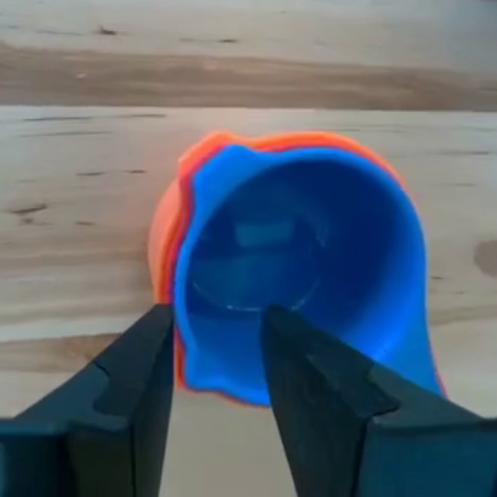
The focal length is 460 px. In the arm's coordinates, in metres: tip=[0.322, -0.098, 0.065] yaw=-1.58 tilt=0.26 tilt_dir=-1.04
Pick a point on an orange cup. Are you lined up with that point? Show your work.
Orange cup: pixel (167, 242)
Spot straight below the gripper: (165, 253)
Offset right in the image ~ -0.009 m
Offset up in the image ~ 0.017 m
Image right, in the arm's axes = (cos(yaw), sin(yaw)) = (cos(-1.58), sin(-1.58)) = (-0.009, -1.000)
Image up, in the arm's axes = (-sin(yaw), cos(yaw)) = (1.000, -0.009)
Move = offset right * image right + offset up * image up = -0.009 * (-0.009, -1.000) + 0.017 * (1.000, -0.009) = (0.017, 0.009) m
Goal = tip + move = (0.322, -0.098) + (0.017, 0.009) = (0.339, -0.089) m
Length of the move = sqrt(0.017**2 + 0.009**2) = 0.019 m
Lined up (within 0.02 m)? 0.019 < 0.02, so yes
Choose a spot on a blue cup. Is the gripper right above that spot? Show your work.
Blue cup: pixel (299, 272)
Spot straight below the gripper: (165, 253)
Offset right in the image ~ 0.049 m
Offset up in the image ~ -0.006 m
Image right, in the arm's axes = (cos(yaw), sin(yaw)) = (cos(-1.58), sin(-1.58)) = (-0.009, -1.000)
Image up, in the arm's axes = (-sin(yaw), cos(yaw)) = (1.000, -0.009)
Move = offset right * image right + offset up * image up = 0.049 * (-0.009, -1.000) + (-0.006) * (1.000, -0.009) = (-0.006, -0.049) m
Goal = tip + move = (0.322, -0.098) + (-0.006, -0.049) = (0.316, -0.147) m
Length of the move = sqrt((-0.006)**2 + (-0.049)**2) = 0.049 m
Lined up (within 0.02 m)? 0.049 >= 0.02, so no
